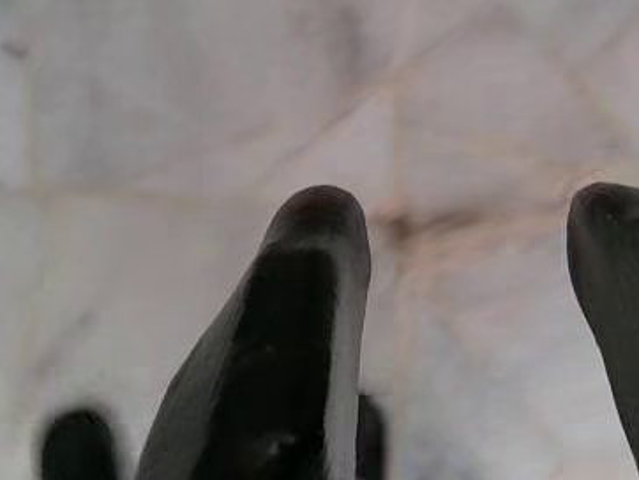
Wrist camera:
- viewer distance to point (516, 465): 643 mm
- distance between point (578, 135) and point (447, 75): 140 mm
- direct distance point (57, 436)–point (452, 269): 393 mm
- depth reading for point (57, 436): 701 mm
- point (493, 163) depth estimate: 668 mm
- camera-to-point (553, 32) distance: 679 mm
